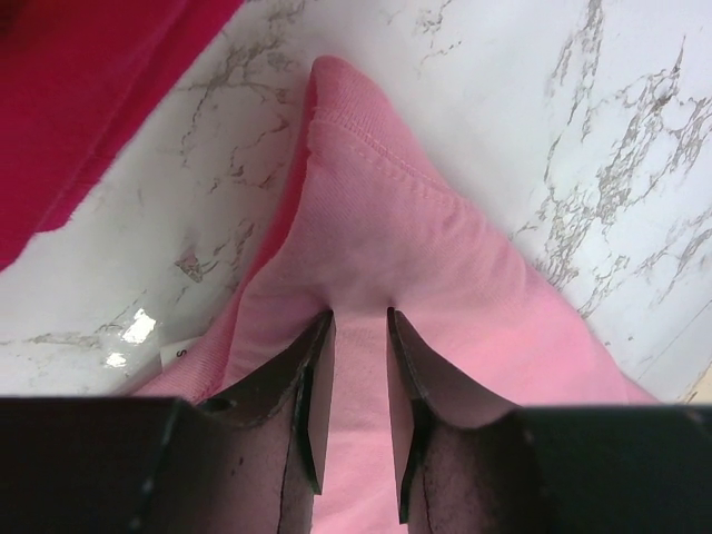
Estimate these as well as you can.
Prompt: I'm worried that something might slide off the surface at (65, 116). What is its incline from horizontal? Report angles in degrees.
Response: 39 degrees.

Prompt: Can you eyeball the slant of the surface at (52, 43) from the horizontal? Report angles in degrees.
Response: 15 degrees.

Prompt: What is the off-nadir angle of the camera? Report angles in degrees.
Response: 37 degrees.

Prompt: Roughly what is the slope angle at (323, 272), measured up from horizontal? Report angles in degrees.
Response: 14 degrees.

